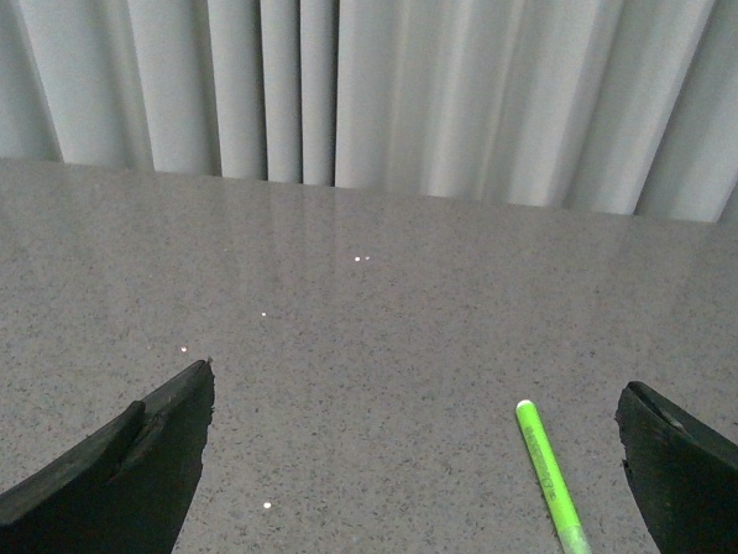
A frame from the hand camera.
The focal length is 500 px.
[INFO] nearer of the surface at (495,187) and the surface at (432,61): The surface at (432,61).
[INFO] distance camera to the surface at (621,356): 43.4 cm.
[INFO] the surface at (53,45) depth: 63.8 cm.
[INFO] the surface at (576,16) z-depth: 56.3 cm.
[INFO] foreground pick, the surface at (590,63) vs the surface at (53,157): The surface at (590,63).
[INFO] 3D dist the surface at (590,63) to the surface at (432,61): 19.0 cm.
